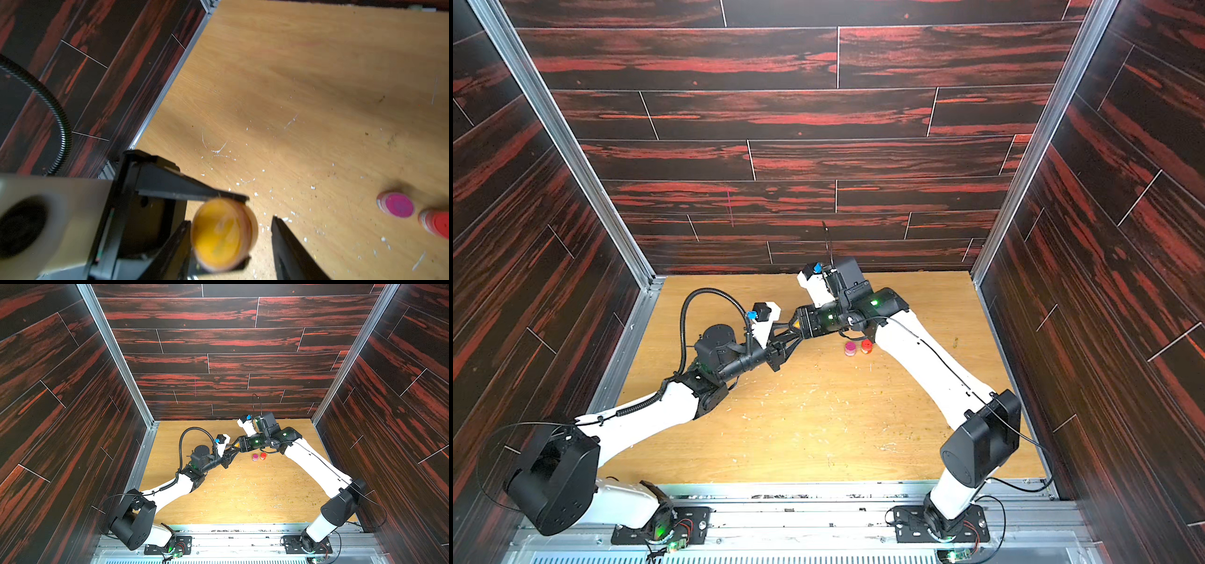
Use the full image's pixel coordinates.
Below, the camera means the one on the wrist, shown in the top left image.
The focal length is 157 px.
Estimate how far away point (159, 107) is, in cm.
58.4
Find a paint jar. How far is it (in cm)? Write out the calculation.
Position in the image: (222, 238)
Endpoints: (191, 234), (252, 236)
Apparent size = sqrt((252 - 191)^2 + (236 - 234)^2) = 61 px
Physical size ≈ 3.4 cm
Depth = focal length * physical size / apparent size = 157 * 3.4 / 61 = 8.8 cm
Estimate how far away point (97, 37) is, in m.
0.469
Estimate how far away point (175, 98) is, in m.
0.552
